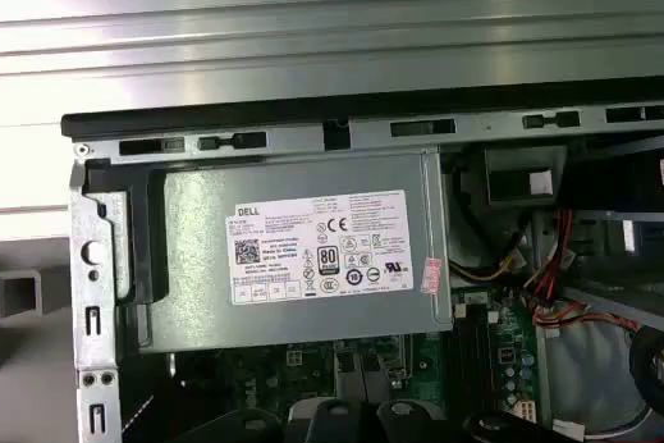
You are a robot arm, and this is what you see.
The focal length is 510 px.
How big is the power-supply box along its longest side, in mm? approx. 119 mm
is the power-supply box over 40 mm wide
Return a boolean. true
camera to the power-supply box distance pls
Report lengths in mm. approx. 215 mm
